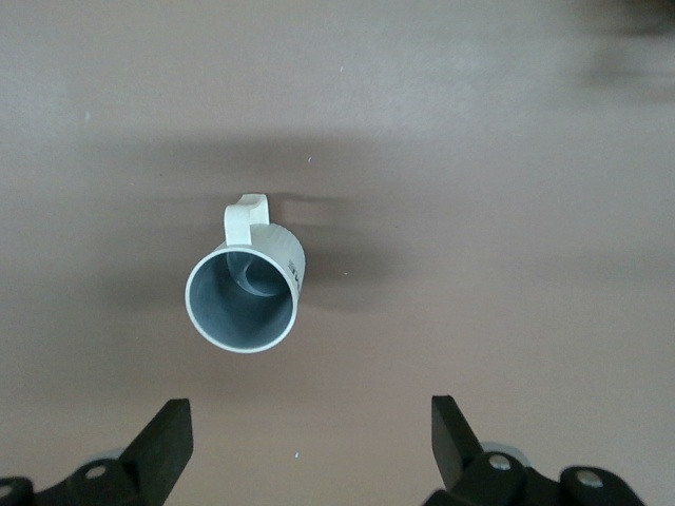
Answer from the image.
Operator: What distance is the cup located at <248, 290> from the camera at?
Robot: 402 mm
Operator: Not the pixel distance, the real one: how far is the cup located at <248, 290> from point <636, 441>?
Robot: 454 mm
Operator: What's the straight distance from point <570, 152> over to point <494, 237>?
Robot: 98 mm
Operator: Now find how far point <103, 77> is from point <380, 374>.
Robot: 380 mm
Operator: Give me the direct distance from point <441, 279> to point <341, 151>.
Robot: 155 mm
